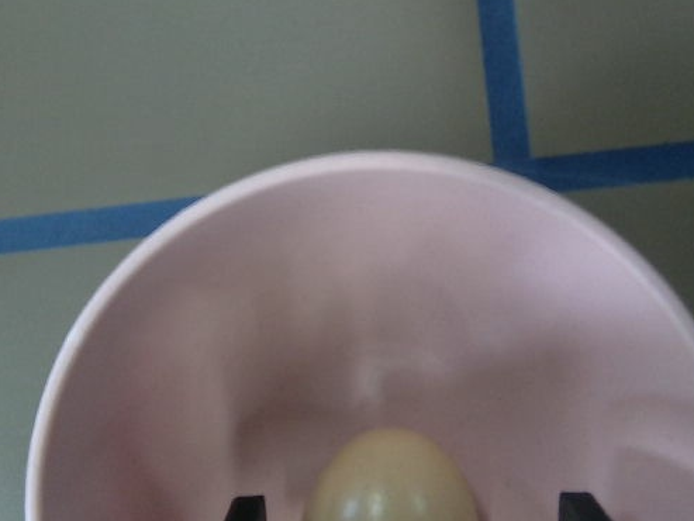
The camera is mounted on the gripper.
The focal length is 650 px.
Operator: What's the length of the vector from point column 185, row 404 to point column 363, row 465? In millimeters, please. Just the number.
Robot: 45
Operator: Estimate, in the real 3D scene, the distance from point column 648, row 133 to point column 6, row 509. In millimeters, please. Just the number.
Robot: 204
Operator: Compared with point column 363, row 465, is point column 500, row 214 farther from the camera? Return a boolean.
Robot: False
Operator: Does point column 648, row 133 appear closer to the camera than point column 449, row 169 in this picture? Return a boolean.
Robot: False
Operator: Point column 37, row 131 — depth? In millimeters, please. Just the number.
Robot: 186
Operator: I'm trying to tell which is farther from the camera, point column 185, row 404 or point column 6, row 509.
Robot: point column 6, row 509
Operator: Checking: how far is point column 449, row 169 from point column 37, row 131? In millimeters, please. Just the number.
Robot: 124
